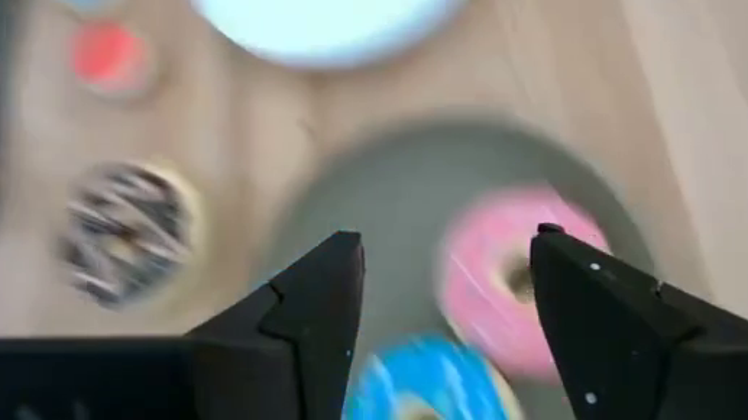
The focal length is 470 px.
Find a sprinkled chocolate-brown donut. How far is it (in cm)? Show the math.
Pixel: (130, 238)
Edges: (130, 164), (130, 301)
Apparent size = 301 - 164 = 137 px
Real size ≈ 7.5 cm
Distance from the camera = focal length · real size / apparent size = 470 · 7.5 / 137 = 25.7 cm
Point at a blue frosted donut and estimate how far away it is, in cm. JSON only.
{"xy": [430, 378], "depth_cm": 20.1}
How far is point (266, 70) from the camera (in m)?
0.30
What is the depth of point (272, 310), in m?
0.07
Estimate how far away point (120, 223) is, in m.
0.25
